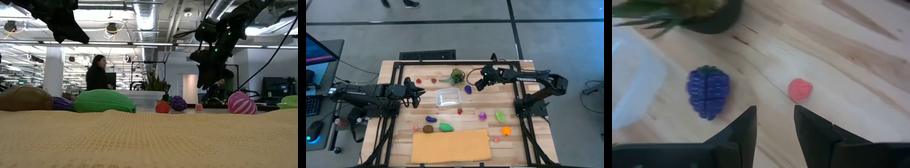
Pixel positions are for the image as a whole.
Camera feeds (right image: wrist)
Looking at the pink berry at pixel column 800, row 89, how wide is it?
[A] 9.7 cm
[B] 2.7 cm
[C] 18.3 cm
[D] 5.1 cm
B
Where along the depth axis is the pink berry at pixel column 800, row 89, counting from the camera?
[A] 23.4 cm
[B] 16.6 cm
B
